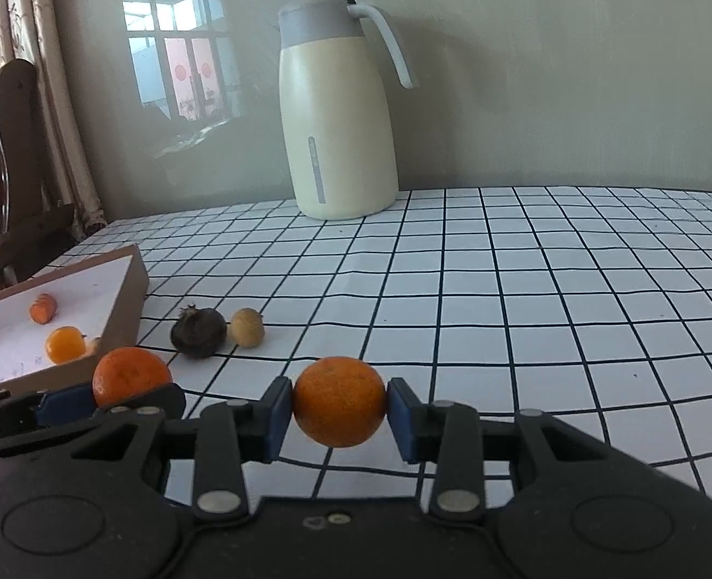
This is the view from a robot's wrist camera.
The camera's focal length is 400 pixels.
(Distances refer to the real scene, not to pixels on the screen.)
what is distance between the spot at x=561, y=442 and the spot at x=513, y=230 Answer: 35.2 centimetres.
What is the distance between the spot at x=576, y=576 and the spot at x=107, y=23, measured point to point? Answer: 87.1 centimetres.
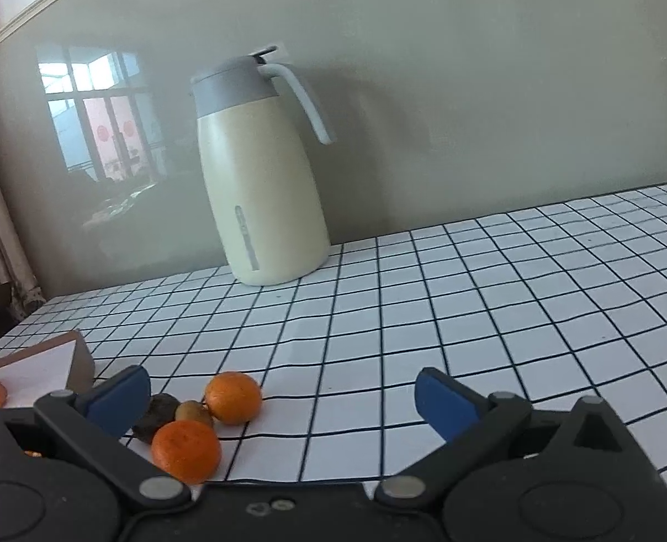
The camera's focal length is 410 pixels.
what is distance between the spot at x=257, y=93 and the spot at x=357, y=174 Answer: 19.5 centimetres.
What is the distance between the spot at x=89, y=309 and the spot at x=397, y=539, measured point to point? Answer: 64.1 centimetres.
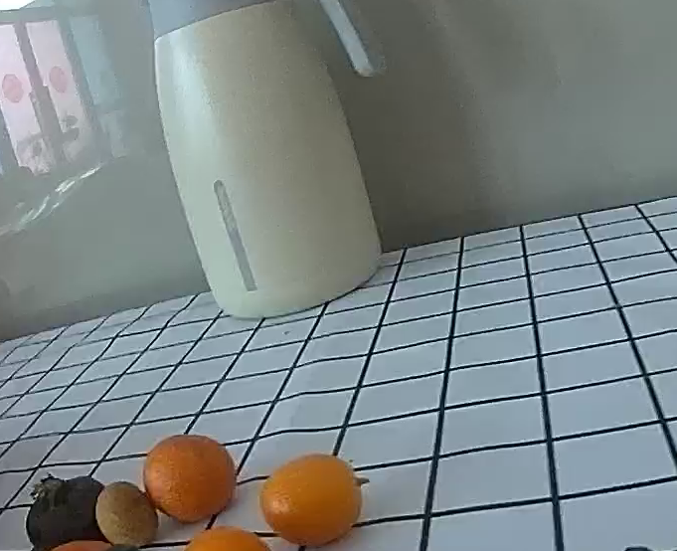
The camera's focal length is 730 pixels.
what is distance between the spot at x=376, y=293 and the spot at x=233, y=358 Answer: 11.0 centimetres.
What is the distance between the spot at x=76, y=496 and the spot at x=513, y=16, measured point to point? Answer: 47.4 centimetres.
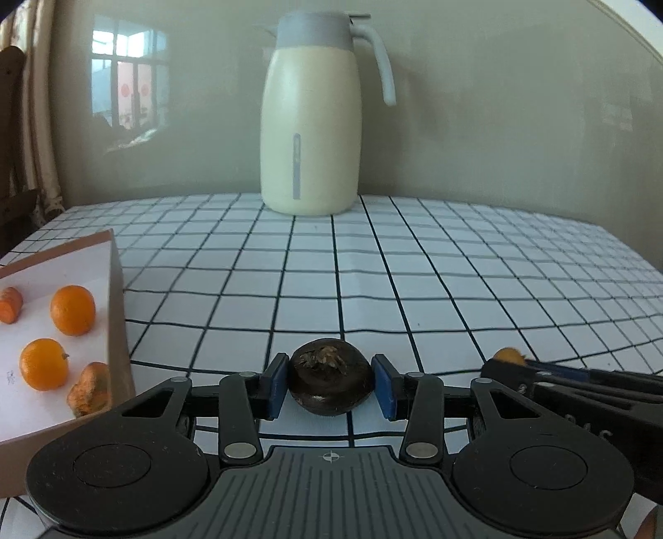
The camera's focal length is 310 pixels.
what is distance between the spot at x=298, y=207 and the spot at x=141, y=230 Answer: 21.0 centimetres.
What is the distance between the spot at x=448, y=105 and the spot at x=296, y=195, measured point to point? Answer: 30.8 centimetres.
